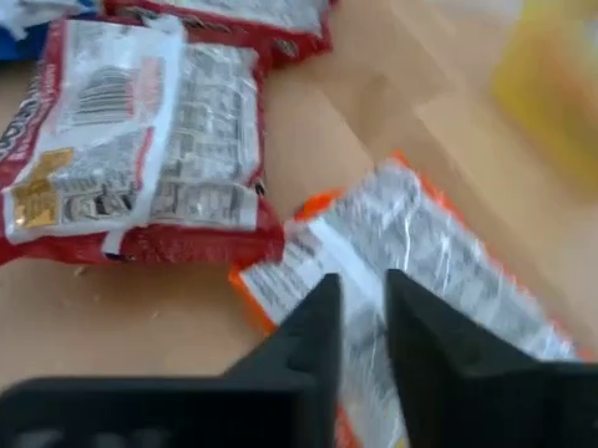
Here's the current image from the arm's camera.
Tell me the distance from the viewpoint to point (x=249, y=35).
8.9 inches or so.
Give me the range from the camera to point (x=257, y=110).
8.1 inches, roughly.
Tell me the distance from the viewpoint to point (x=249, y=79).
8.4 inches, roughly.
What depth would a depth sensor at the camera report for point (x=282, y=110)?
It's 9.4 inches away.
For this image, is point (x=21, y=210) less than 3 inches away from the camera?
no
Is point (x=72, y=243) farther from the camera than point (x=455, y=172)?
no
